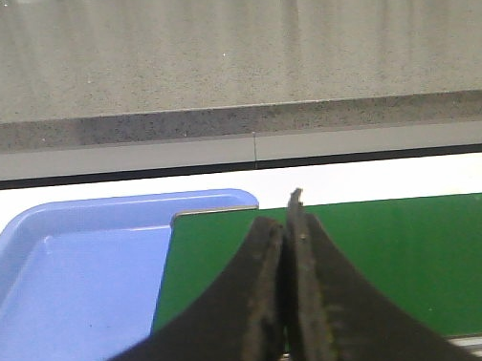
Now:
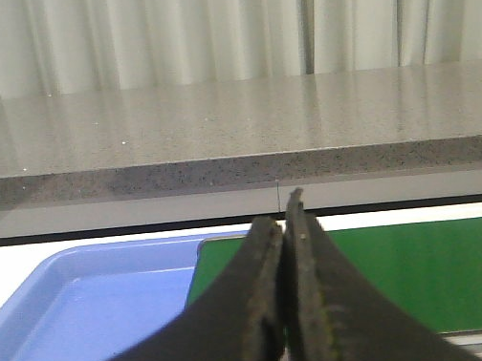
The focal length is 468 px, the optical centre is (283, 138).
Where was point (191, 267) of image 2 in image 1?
[167, 229]
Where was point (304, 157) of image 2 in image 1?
[282, 109]
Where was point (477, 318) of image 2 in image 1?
[447, 321]
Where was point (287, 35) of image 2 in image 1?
out of view
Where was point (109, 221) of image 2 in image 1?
[79, 168]
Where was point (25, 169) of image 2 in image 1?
out of view
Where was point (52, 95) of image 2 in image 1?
[8, 4]
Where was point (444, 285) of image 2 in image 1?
[417, 279]
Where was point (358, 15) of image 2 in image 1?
out of view
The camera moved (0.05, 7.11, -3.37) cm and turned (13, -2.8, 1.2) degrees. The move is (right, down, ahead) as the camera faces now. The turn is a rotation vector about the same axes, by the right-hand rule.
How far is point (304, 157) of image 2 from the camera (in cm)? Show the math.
Same point in image 1: (282, 109)
Lens distortion: small
Corrected for the turn = (282, 109) rotated by (-13, 2.8, -1.2) degrees = (306, 216)
Disparity in y = 216 - 157 = 59 px
Pixels from centre = 216 - 138 = 78 px
Depth = (focal length * move down - pixels from centre * move ahead) / disparity = (468 * 7.11 - 78 * (-3.37)) / 59 = (3327.48 - (-262.86)) / 59 = 3590.34 / 59 = 60.9 cm
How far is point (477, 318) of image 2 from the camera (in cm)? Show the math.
Same point in image 1: (447, 321)
Lens distortion: small
Corrected for the turn = (447, 321) rotated by (-13, 2.8, -1.2) degrees = (502, 459)
Disparity in y = 459 - 318 = 141 px
Pixels from centre = 459 - 138 = 321 px
Depth = (focal length * move down - pixels from centre * move ahead) / disparity = (468 * 7.11 - 321 * (-3.37)) / 141 = (3327.48 - (-1081.77)) / 141 = 4409.25 / 141 = 31.3 cm
